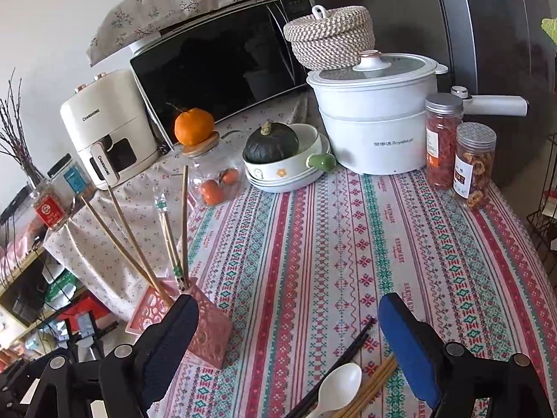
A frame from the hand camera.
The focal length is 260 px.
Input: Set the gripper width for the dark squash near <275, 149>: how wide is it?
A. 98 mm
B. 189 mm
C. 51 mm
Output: A
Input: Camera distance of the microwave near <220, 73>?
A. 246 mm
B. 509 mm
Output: B
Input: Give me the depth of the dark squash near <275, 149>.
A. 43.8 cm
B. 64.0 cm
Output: A
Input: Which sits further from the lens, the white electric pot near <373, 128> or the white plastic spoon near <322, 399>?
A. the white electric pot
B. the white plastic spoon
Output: A
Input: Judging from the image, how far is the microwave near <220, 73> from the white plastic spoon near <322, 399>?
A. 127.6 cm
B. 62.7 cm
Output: B
